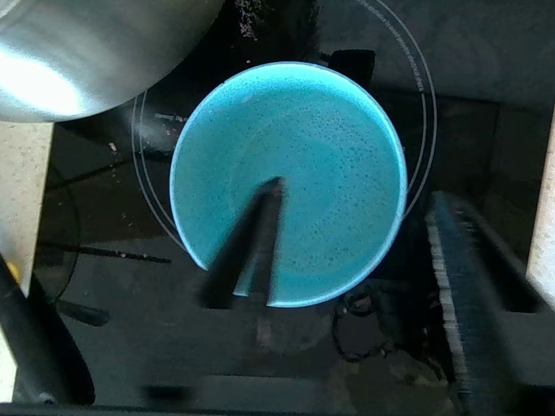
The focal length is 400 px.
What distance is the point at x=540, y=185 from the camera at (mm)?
About 197 mm
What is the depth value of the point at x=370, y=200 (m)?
About 0.214 m
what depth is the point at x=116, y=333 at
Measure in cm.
About 25.6 cm
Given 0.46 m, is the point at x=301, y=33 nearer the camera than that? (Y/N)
Y
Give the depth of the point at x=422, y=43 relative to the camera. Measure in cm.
About 21.2 cm
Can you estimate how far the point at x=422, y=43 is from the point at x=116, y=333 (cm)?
About 25.0 cm
